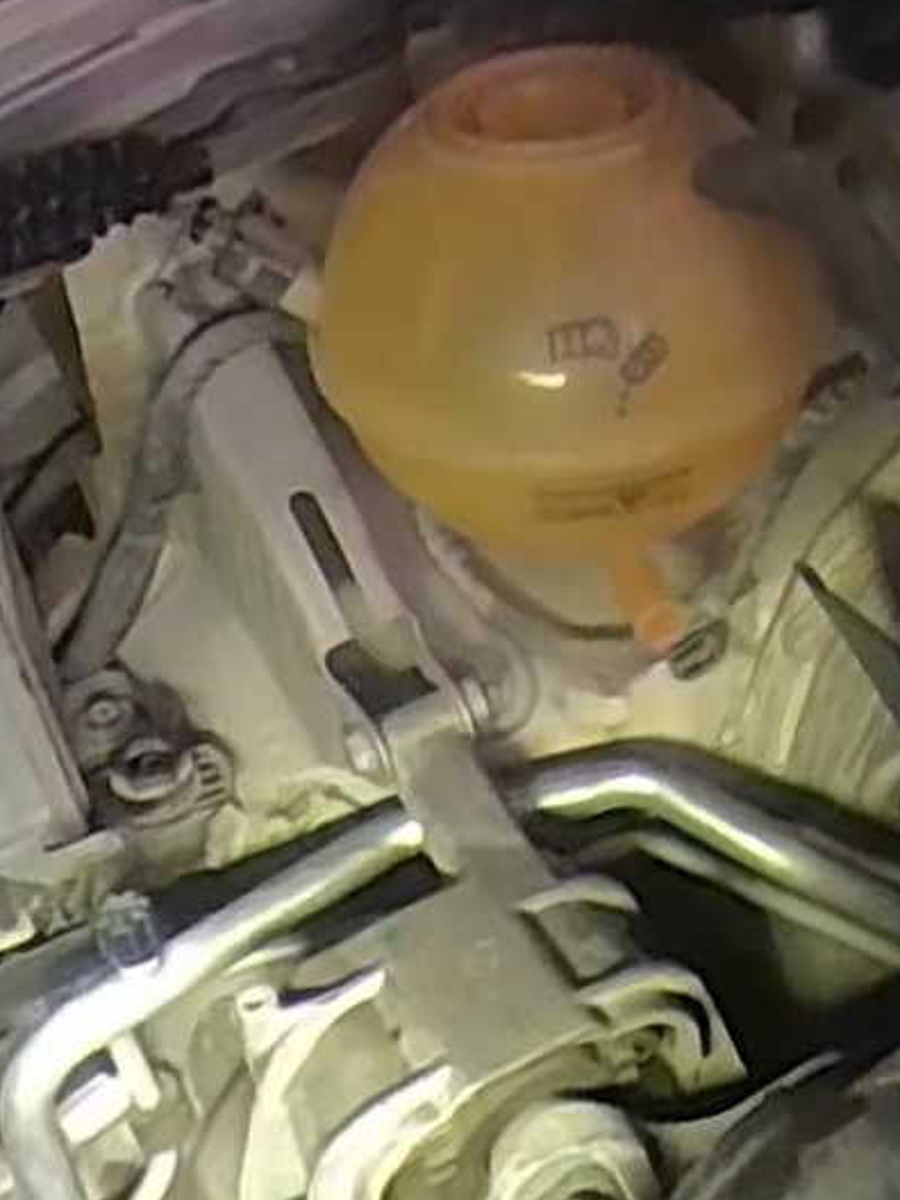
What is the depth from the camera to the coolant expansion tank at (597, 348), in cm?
51.0
